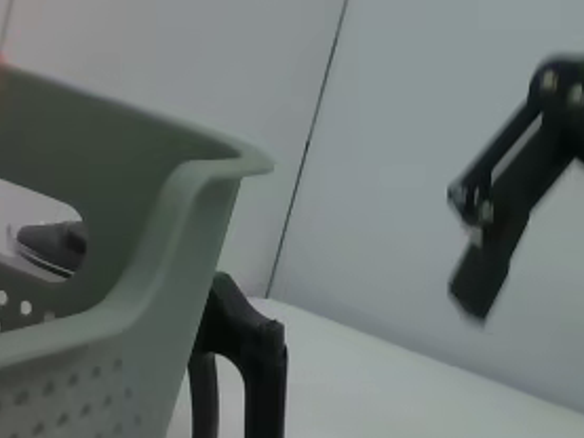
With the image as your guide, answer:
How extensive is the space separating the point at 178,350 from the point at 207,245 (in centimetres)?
3.3

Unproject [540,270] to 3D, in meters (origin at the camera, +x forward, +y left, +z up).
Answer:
(0.942, -0.184, -0.039)

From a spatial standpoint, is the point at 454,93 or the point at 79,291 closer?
the point at 79,291

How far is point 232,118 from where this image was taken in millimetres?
897

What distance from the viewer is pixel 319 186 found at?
1.020m

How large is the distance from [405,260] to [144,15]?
1.064ft

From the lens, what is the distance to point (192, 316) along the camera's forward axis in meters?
0.368

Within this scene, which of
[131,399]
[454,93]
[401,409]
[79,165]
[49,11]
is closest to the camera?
[131,399]

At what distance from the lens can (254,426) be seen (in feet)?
1.714

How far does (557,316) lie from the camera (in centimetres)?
93.7

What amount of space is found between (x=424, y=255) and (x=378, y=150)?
3.56 inches

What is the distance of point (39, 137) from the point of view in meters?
0.428

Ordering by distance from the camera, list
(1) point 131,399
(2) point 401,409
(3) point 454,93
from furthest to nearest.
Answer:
1. (3) point 454,93
2. (2) point 401,409
3. (1) point 131,399

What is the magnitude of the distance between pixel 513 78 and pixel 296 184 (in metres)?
0.196

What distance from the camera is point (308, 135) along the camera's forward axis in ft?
3.343

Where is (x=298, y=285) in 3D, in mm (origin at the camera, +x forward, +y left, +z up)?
(1030, -5, -53)

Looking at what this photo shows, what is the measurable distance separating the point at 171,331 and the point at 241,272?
0.645 meters

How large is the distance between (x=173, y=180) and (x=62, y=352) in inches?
2.30

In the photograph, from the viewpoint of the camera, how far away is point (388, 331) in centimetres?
99.7

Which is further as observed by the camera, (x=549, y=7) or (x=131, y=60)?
(x=549, y=7)

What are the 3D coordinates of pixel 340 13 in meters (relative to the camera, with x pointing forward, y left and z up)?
(1.002, -0.038, 0.161)

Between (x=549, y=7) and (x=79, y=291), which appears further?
(x=549, y=7)

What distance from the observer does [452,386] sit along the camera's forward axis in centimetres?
90.3
